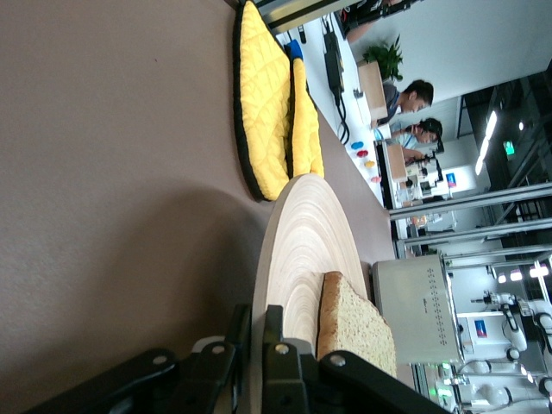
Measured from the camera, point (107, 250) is 7in away.
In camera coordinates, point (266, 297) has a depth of 6in.
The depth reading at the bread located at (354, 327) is 10in.
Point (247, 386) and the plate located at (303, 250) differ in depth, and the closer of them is point (247, 386).
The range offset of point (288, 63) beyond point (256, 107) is 5in.
